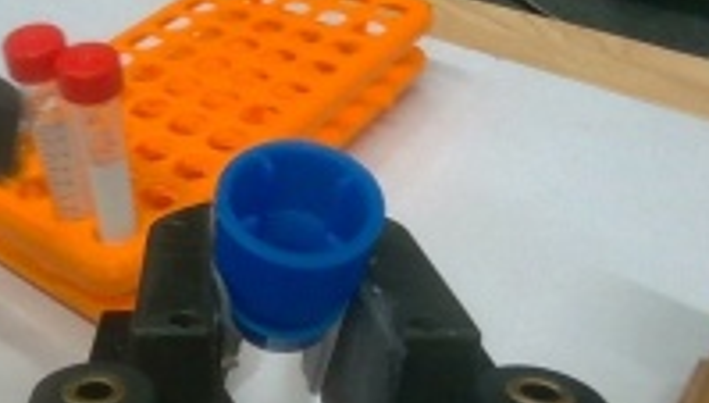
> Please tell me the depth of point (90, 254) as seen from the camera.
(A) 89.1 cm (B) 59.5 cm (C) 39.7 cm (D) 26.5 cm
D
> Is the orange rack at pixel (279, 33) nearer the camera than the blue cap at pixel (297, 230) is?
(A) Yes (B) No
B
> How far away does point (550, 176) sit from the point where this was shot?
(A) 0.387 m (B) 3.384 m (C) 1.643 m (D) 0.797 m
A
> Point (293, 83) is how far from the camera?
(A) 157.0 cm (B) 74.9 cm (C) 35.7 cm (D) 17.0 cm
C
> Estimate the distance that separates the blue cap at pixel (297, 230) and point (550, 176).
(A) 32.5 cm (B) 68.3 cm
A
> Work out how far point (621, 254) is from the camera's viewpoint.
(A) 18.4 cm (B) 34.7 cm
B
